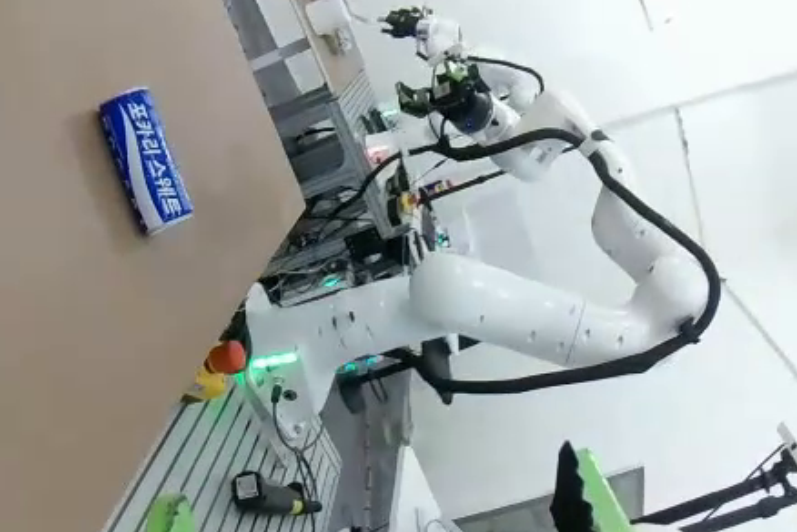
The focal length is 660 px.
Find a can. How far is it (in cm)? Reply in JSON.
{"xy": [146, 163], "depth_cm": 57.5}
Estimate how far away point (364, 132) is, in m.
2.82
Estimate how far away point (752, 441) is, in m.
3.08
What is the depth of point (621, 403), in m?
3.89
